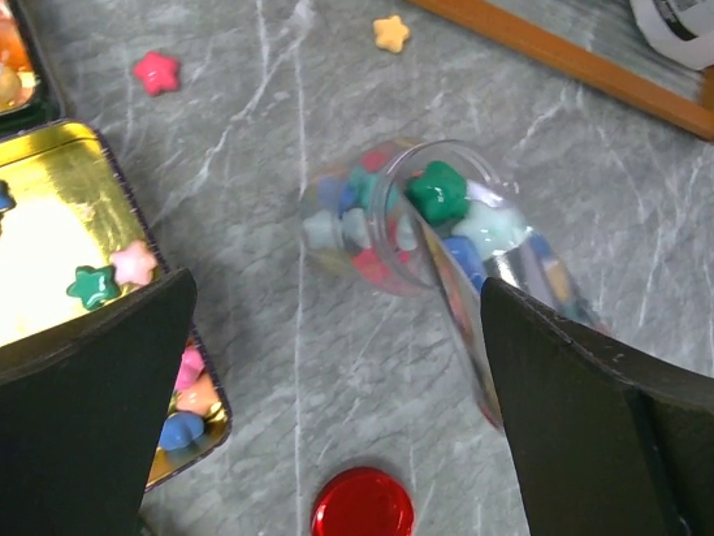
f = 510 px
Which lies nearer to the arm's fingertips, the red round lid or the gold tin @ x=76, y=216?

The gold tin.

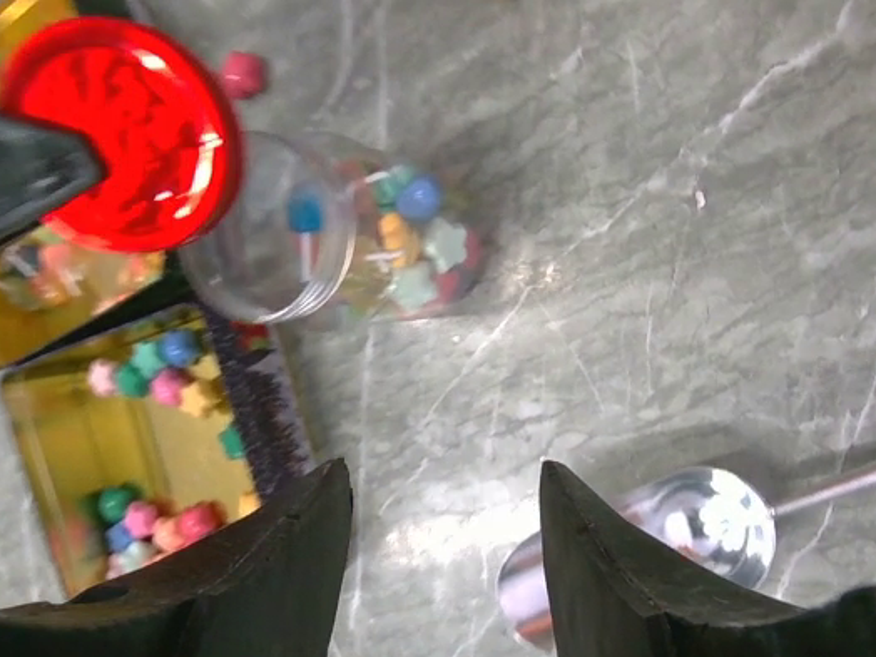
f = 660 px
Which lies nearer to the arm's fingertips, the scoop or the small jar @ x=340, y=226?

The small jar.

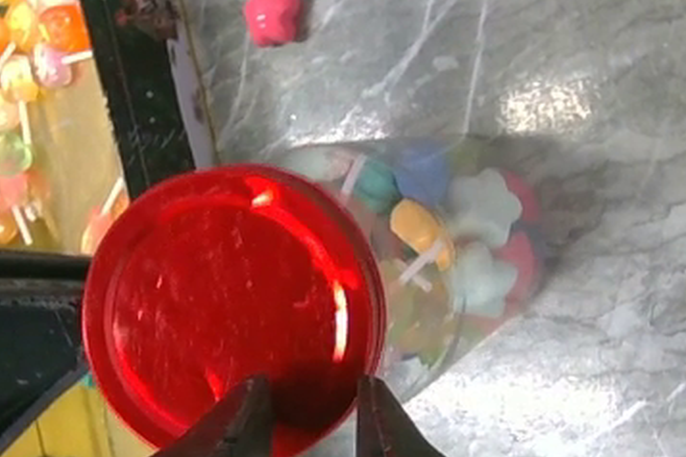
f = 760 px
Which lies nearer to the arm's fingertips, the red lid or the pink star @ x=273, y=8?

The red lid.

